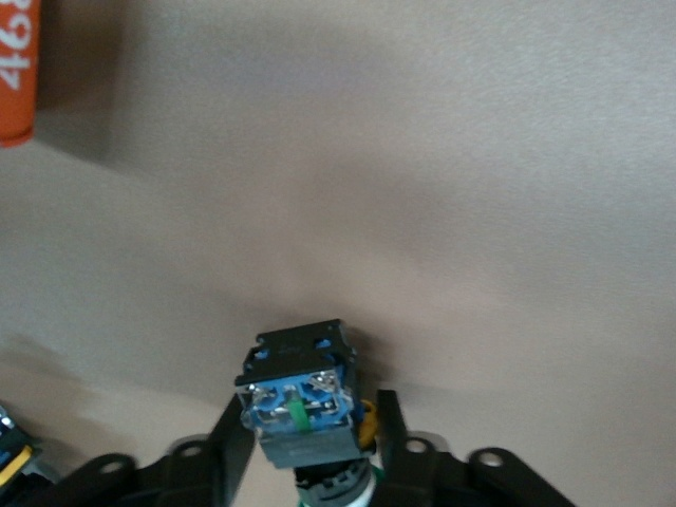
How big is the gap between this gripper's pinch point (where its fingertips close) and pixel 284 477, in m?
0.045

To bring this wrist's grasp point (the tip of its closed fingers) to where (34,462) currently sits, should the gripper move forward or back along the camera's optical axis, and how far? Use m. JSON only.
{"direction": "forward", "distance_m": 0.023}

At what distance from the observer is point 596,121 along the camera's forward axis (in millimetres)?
116

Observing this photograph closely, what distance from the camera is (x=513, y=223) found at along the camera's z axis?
0.130 meters

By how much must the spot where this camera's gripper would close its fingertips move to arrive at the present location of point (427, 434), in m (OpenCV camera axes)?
(0.045, 0.008, -0.001)

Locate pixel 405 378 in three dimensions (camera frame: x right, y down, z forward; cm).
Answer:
(2.5, 4.6, 15.8)

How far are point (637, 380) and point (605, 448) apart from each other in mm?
35

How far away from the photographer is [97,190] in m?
0.133

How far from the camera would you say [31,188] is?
5.25 inches

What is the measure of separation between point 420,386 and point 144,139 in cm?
13.0

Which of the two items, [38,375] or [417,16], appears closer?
[417,16]

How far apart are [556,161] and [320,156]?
70mm

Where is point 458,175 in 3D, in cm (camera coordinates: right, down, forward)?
(3.6, -2.5, 12.5)

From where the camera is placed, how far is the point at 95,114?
0.123m

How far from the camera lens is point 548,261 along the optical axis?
0.441 ft

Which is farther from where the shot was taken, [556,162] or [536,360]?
[536,360]

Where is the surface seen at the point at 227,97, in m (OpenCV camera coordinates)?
(-0.033, -0.047, 0.119)

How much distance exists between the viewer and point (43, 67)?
0.387 ft

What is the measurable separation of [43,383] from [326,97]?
0.163 m

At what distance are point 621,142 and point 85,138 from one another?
161 mm

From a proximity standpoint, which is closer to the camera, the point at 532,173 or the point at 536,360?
the point at 532,173

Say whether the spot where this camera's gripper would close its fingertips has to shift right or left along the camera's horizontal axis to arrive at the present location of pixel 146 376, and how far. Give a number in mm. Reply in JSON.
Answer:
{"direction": "left", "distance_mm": 68}

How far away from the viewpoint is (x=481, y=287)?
0.140m

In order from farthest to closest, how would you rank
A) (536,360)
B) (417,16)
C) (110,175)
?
1. (536,360)
2. (110,175)
3. (417,16)

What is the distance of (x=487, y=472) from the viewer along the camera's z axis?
0.332 ft

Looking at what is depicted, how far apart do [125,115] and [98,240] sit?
0.147ft

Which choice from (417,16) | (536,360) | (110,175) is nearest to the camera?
(417,16)
